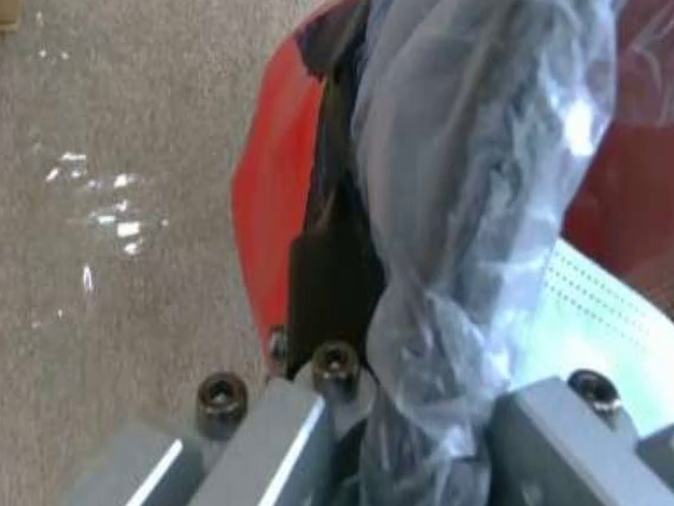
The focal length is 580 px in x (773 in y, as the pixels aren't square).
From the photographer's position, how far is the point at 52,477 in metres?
0.328

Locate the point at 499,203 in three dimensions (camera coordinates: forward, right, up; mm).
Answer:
(81, 23, 5)

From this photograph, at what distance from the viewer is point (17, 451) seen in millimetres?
324

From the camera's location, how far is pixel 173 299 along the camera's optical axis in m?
0.377

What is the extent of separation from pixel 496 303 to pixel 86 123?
0.349 metres

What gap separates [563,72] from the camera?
78 mm

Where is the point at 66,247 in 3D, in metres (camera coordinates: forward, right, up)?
(0.354, -0.171, 0.003)

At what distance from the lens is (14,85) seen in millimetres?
354

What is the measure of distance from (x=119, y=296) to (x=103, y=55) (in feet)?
0.412

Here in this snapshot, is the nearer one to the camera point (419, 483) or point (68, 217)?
point (419, 483)

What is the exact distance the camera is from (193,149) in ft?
1.308

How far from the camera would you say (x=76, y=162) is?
36.4 cm

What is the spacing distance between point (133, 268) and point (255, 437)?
309 millimetres

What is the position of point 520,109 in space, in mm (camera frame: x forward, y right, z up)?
(79, 25, 15)

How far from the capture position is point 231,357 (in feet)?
1.280

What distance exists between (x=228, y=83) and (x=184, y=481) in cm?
35.7

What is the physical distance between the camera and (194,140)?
40.0 cm

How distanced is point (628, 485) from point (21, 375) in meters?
0.342

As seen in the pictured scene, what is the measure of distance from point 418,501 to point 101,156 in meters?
0.336

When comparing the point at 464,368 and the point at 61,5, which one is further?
the point at 61,5
